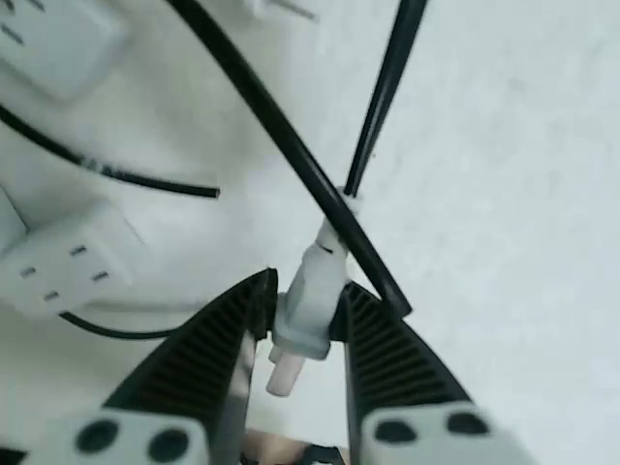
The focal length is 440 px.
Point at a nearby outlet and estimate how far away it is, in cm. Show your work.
Position in the image: (68, 256)
Opposite edges: (52, 223), (87, 302)
Apparent size = √((87 − 52)² + (302 − 223)²) = 86 px
True size ≈ 3.1 cm
Depth = focal length × true size ÷ apparent size = 440 × 3.1 ÷ 86 = 15.9 cm
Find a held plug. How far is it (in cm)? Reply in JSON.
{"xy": [315, 272], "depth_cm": 11.7}
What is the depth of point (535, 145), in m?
0.146
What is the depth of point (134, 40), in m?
0.134
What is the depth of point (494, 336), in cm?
18.5
